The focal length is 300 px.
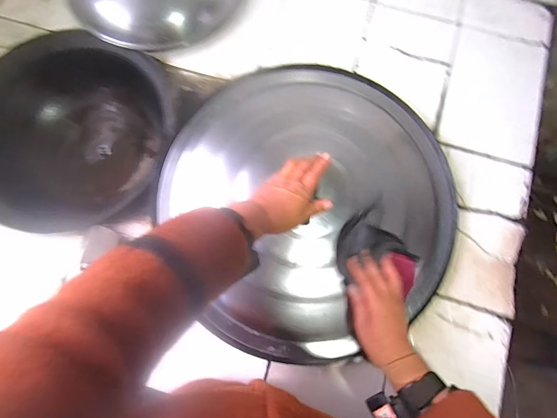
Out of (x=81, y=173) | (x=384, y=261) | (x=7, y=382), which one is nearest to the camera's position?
(x=7, y=382)

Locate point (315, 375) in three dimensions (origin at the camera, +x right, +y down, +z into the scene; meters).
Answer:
(0.063, 0.285, 0.510)

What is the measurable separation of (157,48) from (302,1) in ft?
1.111

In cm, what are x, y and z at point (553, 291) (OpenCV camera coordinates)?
(113.1, 33.7, 122.6)

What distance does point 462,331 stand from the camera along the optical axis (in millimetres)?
537

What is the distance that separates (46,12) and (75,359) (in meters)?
0.800

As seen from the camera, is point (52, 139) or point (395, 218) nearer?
point (395, 218)

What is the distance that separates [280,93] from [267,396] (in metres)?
0.495

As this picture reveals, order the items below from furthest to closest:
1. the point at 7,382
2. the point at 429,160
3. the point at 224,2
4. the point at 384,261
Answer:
1. the point at 224,2
2. the point at 429,160
3. the point at 384,261
4. the point at 7,382

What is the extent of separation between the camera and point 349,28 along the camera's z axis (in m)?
0.665

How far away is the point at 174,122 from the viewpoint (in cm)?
59.6

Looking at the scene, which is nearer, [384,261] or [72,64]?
[384,261]

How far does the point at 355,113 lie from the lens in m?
0.553

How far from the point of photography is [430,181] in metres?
0.534

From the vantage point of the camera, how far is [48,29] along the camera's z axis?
0.635 metres

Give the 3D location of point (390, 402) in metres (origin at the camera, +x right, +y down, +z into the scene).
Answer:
(0.147, 0.254, 0.390)

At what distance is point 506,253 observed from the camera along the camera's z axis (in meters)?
0.558

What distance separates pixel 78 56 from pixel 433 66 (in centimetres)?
76.4

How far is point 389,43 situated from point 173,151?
0.527 m

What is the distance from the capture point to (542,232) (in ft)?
4.308

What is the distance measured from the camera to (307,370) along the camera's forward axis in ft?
1.686

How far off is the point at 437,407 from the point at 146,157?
2.234 feet

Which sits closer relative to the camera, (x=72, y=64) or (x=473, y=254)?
(x=473, y=254)
